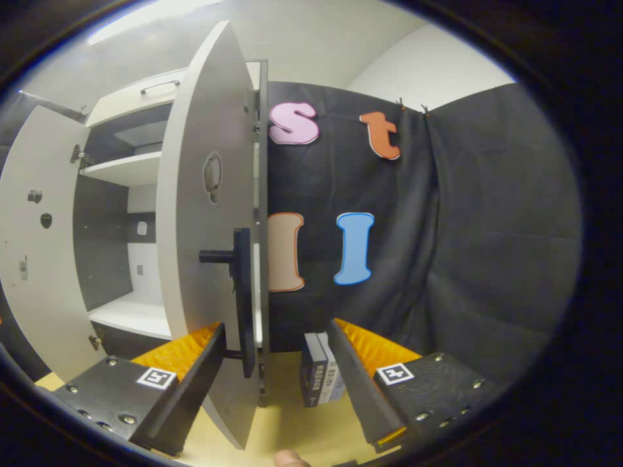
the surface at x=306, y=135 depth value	0.730m.
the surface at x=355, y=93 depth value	0.789m.
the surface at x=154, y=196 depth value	0.552m.
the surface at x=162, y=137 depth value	0.510m.
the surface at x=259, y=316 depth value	0.368m.
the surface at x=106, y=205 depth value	0.405m.
